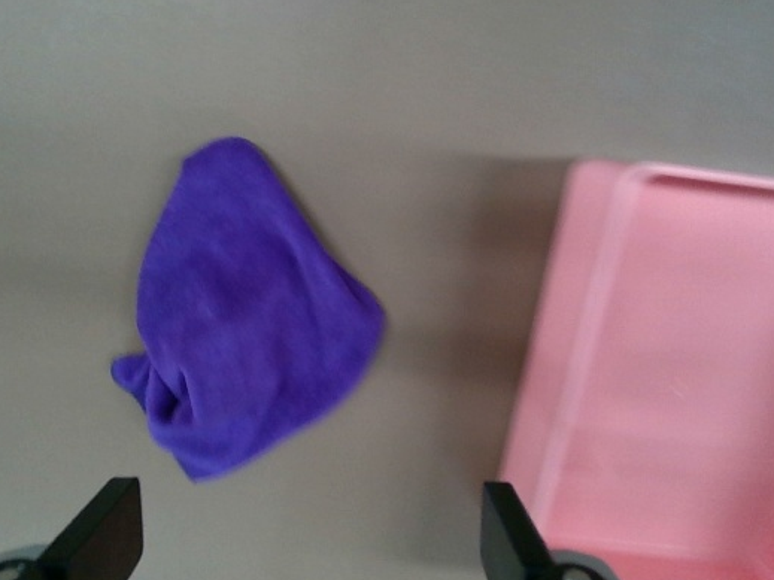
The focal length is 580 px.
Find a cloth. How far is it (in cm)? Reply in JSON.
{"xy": [260, 333], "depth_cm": 38.0}
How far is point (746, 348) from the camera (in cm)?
39.5
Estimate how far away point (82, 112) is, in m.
0.36
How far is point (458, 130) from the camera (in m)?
0.35
